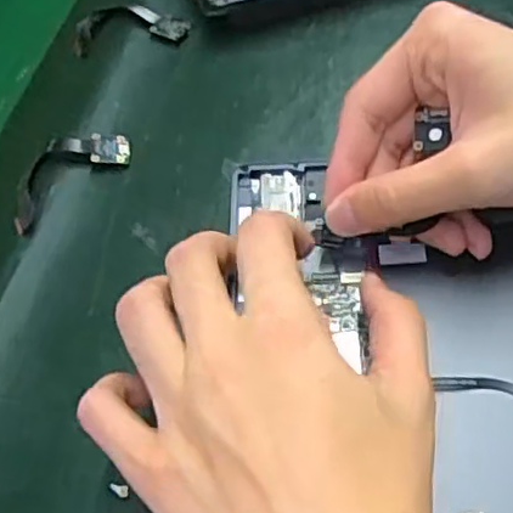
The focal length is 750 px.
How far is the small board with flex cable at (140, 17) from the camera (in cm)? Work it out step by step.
Opposite edges: (75, 37), (190, 23)
True size ≈ 6.9 cm
Apparent size = √((190 − 75)² + (37 − 23)²) = 116 px
Distance = focal length × true size / apparent size = 750 × 6.9 / 116 = 44.6 cm
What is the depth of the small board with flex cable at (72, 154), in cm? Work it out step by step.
Opposite edges: (13, 223), (130, 141)
True size ≈ 7.3 cm
Apparent size = √((130 − 13)² + (223 − 141)²) = 143 px
Distance = focal length × true size / apparent size = 750 × 7.3 / 143 = 38.3 cm
